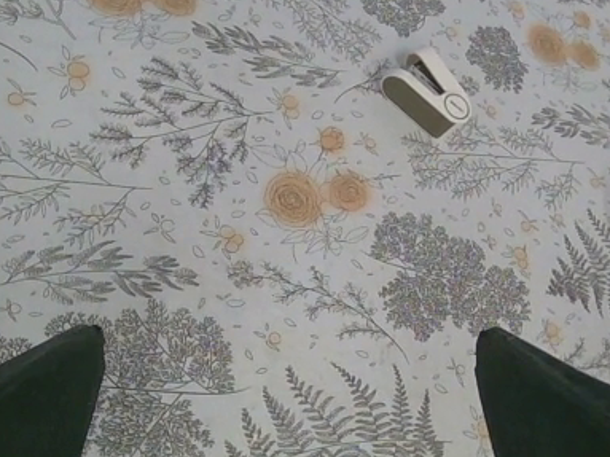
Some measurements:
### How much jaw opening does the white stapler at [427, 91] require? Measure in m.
Roughly 0.055 m.

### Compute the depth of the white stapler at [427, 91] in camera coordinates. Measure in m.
Roughly 0.436 m.

